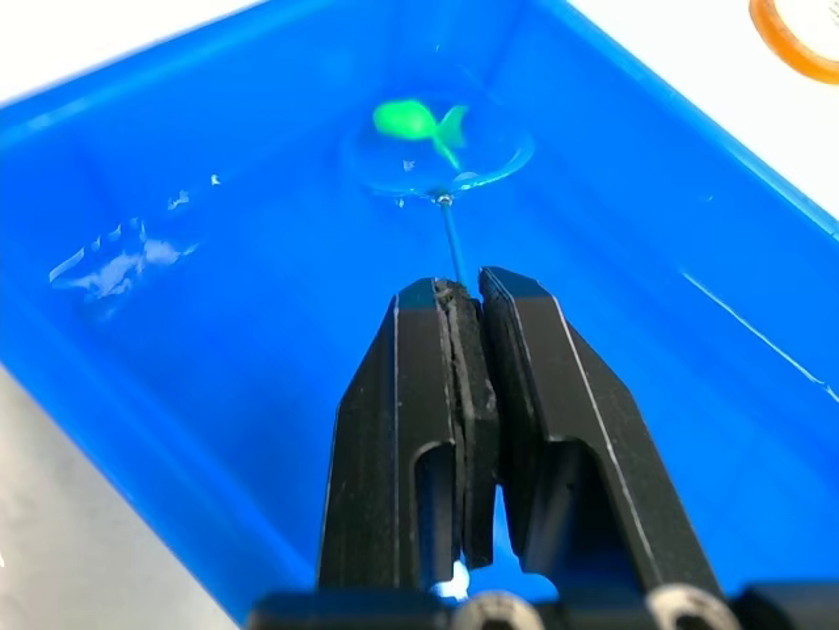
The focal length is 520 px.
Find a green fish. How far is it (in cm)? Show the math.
Position in the image: (397, 118)
Endpoints: (376, 129), (463, 138)
Apparent size = sqrt((463 - 376)^2 + (138 - 129)^2) = 87 px
Actual size: about 3.4 cm
Distance = focal length * actual size / apparent size = 520 * 3.4 / 87 = 20.3 cm
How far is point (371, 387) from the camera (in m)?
0.066
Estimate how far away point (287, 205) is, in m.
0.179
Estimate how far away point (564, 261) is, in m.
0.196
